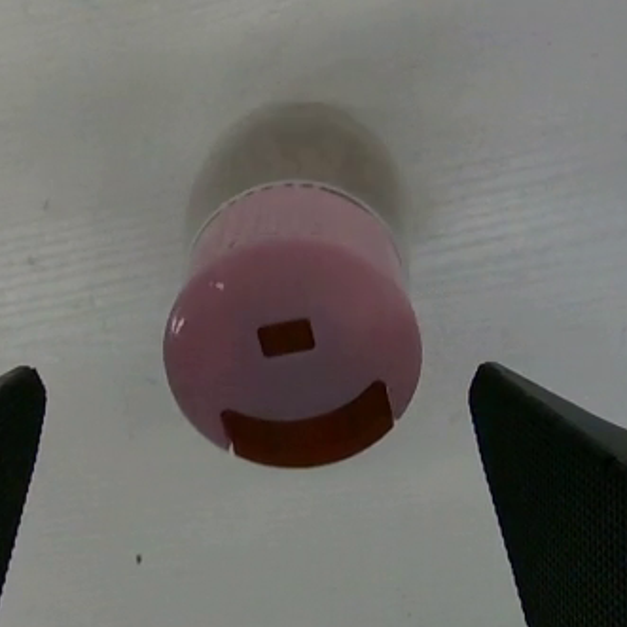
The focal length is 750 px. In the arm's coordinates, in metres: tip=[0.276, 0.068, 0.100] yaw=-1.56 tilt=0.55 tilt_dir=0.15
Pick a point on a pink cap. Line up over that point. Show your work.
Pink cap: at (294, 349)
Where the gripper would land: (258, 366)
Error right in the image: about 0.008 m
Error up in the image: about 0.011 m
Image right, in the arm's axes = (cos(yaw), sin(yaw)) = (cos(-1.56), sin(-1.56)) = (0.011, -1.000)
Image up, in the arm's axes = (-sin(yaw), cos(yaw)) = (1.000, 0.011)
Move = error right * image right + error up * image up = 0.008 * (0.011, -1.000) + 0.011 * (1.000, 0.011) = (0.011, -0.008) m
Target = tip + move = (0.276, 0.068) + (0.011, -0.008) = (0.287, 0.060) m
Distance to move = sqrt(0.011^2 + (-0.008)^2) = 0.014 m
Lined up before moving (within 0.02 m)? 0.014 < 0.02, so yes
